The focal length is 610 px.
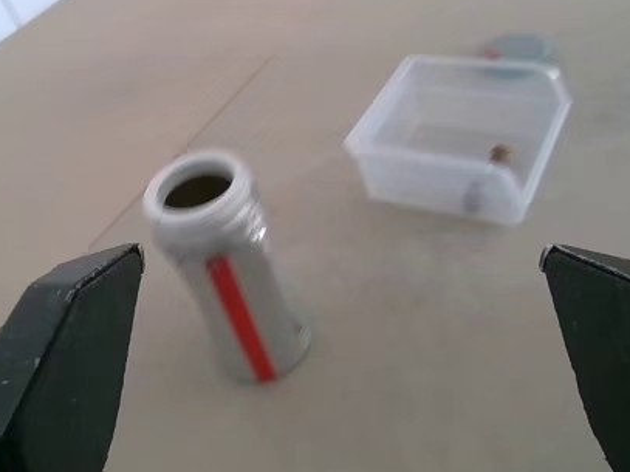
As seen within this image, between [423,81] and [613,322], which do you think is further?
[423,81]

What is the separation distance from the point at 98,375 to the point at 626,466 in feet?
0.23

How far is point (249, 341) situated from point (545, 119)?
0.23 m

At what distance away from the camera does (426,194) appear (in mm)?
347

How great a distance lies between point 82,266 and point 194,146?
387 millimetres

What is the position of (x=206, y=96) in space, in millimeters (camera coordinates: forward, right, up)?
(510, -91, 118)

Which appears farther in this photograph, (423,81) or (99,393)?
(423,81)

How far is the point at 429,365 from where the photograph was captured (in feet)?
0.93

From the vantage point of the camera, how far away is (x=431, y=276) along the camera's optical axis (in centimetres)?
32.3

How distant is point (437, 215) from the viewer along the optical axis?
1.157 feet

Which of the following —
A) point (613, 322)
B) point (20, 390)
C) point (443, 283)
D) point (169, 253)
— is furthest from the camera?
point (443, 283)

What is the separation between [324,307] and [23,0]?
2.178 ft

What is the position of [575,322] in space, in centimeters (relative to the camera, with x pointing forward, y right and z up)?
(9.7, 4.1, -1.4)

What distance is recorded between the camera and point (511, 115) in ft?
1.26

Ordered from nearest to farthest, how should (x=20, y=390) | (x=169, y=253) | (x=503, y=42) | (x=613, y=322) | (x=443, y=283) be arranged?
(x=20, y=390), (x=613, y=322), (x=169, y=253), (x=443, y=283), (x=503, y=42)

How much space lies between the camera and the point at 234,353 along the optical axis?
11.24 inches

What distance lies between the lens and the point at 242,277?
25.2 centimetres

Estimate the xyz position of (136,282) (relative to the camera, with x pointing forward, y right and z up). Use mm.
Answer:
(99, -29, -8)

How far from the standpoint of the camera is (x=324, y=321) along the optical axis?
31.7cm

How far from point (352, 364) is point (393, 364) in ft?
0.07

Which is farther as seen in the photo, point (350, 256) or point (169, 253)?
point (350, 256)

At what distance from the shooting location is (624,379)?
8.3cm

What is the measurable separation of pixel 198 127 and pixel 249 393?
253mm
